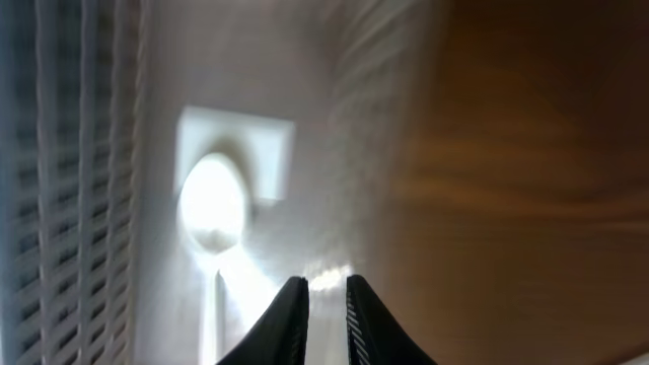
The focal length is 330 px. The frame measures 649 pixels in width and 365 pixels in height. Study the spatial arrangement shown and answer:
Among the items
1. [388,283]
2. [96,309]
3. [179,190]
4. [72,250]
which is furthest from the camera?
[388,283]

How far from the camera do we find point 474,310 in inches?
8.65

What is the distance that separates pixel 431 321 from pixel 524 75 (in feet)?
0.54

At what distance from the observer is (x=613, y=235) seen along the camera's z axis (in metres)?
0.21

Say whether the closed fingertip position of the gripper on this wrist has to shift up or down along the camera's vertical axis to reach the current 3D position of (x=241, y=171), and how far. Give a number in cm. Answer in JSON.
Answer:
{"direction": "up", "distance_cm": 4.0}

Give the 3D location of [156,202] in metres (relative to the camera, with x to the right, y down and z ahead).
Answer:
(-0.096, 0.012, 0.190)

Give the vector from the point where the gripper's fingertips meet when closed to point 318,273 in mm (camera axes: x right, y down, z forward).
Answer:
(-1, 23, 113)

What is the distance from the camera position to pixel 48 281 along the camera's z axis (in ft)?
0.40

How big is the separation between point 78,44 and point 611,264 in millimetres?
318

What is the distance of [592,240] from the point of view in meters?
0.21

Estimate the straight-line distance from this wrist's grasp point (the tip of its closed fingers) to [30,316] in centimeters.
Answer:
10.7

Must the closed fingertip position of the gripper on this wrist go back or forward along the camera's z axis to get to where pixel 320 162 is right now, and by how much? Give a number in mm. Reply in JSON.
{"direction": "forward", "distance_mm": 96}

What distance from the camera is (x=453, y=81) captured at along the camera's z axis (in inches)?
7.25

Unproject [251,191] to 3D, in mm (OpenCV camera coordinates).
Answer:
(-40, 6, 192)

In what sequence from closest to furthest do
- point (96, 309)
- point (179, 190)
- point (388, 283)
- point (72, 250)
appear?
point (72, 250)
point (96, 309)
point (179, 190)
point (388, 283)

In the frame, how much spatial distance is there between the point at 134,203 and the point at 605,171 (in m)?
0.28

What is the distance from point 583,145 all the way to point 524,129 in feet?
0.13

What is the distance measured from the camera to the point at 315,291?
21.1cm

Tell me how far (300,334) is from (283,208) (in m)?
0.12

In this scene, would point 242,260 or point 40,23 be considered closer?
point 40,23

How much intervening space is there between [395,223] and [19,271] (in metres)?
0.17

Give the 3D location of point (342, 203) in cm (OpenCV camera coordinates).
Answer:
(1.2, 1.3, 19.8)

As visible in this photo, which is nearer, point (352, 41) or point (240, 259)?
point (352, 41)

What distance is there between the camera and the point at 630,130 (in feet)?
0.64

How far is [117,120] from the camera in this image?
15.6cm

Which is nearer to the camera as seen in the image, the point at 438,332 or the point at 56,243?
the point at 56,243

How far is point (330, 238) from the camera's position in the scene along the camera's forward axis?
0.20 meters
